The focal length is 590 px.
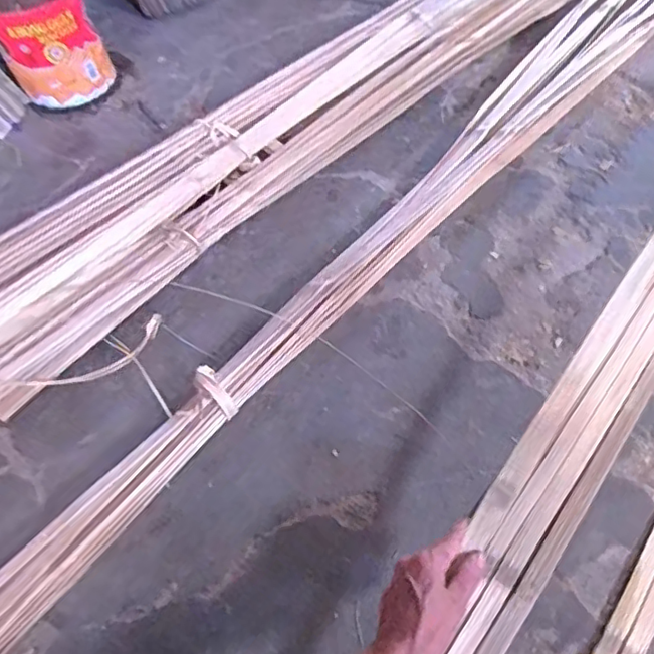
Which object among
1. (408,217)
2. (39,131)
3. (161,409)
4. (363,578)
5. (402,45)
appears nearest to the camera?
(363,578)

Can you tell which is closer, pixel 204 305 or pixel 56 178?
pixel 204 305

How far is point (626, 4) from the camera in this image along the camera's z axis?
108.4cm

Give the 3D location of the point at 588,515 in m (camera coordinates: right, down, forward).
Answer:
(0.286, 0.207, 0.591)

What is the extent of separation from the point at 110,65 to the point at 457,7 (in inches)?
23.85

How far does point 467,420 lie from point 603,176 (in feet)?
1.56

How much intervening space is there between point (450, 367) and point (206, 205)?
0.39m

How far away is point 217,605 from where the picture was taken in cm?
60.4

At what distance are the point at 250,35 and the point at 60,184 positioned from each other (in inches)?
19.34

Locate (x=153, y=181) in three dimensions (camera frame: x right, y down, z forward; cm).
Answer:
(-22.7, -19.5, 87.2)

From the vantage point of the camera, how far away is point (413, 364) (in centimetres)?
73.0

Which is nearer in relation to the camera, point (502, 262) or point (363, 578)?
point (363, 578)

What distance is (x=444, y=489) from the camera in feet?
2.06

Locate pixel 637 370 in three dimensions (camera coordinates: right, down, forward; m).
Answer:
(0.381, 0.053, 0.664)

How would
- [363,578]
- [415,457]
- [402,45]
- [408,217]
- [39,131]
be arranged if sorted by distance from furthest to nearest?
[39,131] → [402,45] → [408,217] → [415,457] → [363,578]

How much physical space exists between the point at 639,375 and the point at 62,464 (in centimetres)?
67.8

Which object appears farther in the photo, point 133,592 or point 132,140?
point 132,140

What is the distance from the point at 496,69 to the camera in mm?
1036

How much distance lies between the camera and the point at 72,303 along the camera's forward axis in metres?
0.78

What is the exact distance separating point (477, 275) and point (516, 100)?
0.34 meters

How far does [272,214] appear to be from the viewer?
2.913 ft

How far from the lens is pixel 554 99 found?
944 millimetres

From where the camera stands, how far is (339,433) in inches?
27.33
